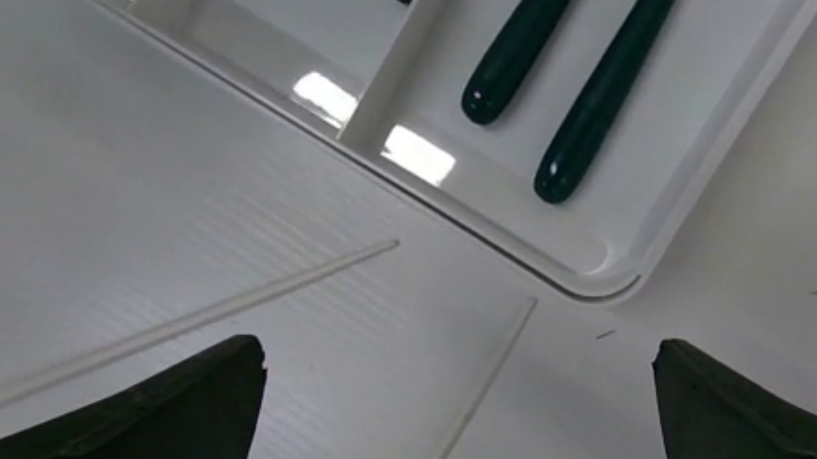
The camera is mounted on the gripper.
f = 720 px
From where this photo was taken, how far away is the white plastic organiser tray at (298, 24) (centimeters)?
25.4
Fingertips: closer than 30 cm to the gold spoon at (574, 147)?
Yes.
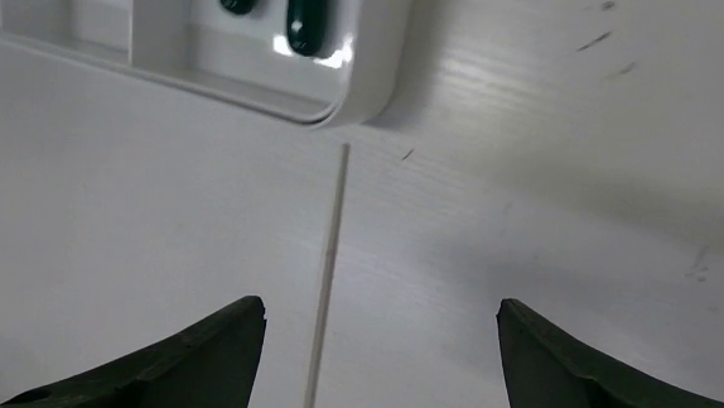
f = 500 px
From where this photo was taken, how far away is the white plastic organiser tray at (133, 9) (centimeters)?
19.3
